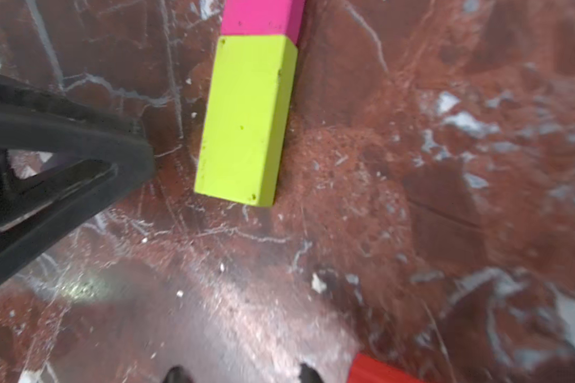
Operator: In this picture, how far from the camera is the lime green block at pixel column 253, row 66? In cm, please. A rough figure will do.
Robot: around 13cm
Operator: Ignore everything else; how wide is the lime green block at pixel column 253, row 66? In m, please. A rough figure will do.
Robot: around 0.03m
